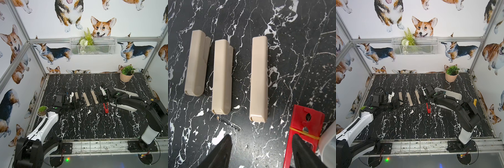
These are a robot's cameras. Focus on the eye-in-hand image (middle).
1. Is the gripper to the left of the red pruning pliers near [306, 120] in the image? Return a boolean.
True
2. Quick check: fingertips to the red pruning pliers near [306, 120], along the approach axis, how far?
About 4.4 centimetres.
